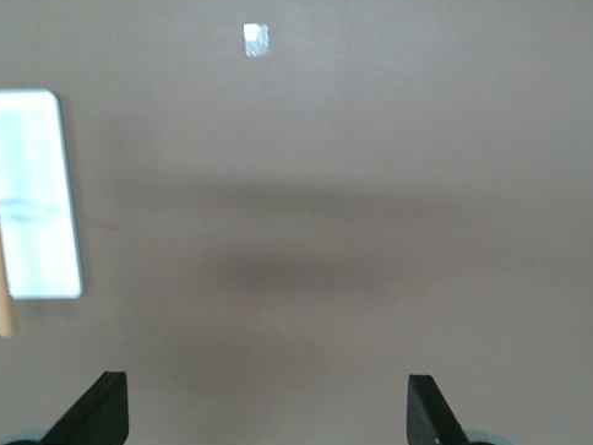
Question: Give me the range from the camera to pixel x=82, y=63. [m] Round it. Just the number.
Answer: 0.50

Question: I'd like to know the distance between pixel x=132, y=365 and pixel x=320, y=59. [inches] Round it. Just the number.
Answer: 17

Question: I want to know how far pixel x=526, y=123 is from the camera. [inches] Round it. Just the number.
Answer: 20

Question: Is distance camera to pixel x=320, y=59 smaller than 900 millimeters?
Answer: Yes

